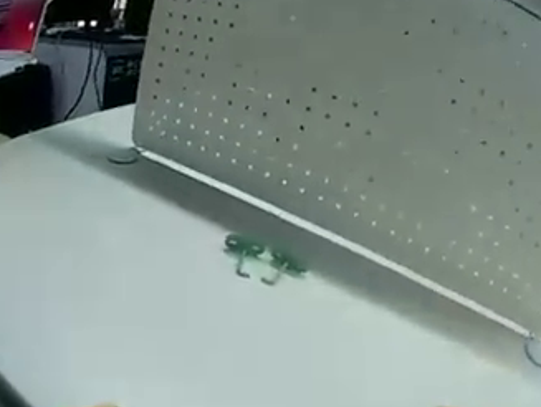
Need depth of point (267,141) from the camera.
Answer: 0.451 m
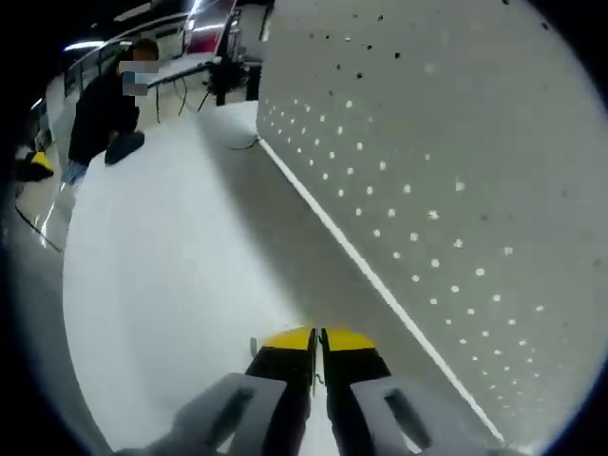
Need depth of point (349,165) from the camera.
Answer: 0.165 m
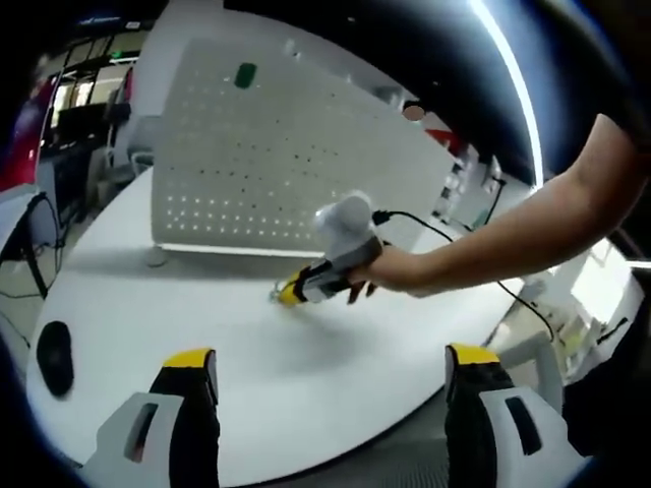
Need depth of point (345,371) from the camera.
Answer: 0.255 m
